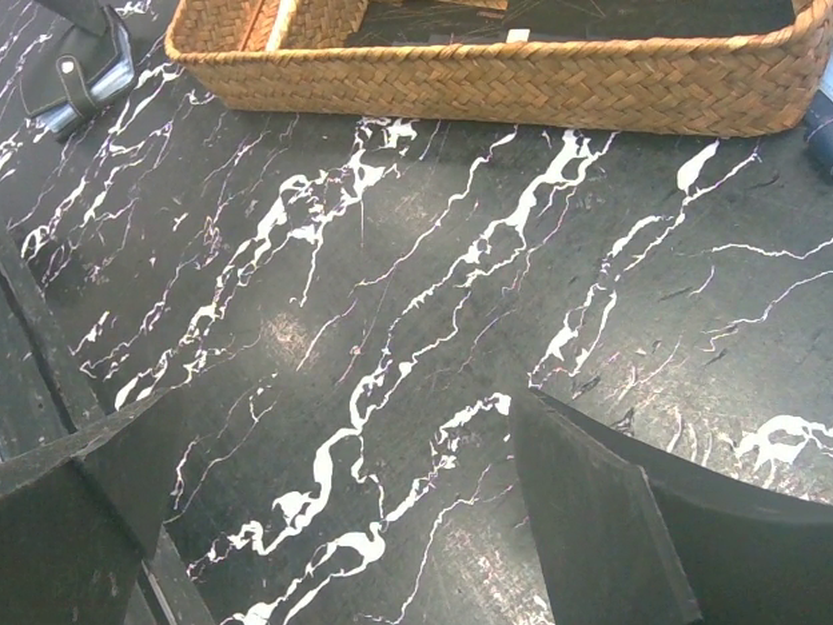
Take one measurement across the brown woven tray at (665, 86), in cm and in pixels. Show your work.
True span ≈ 33.4 cm
Edge pixels: (186, 68), (822, 68)
Span in pixels = 822 − 186 = 636 px
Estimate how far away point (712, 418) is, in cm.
23.7
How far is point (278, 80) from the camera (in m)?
0.349
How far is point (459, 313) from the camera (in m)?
0.301
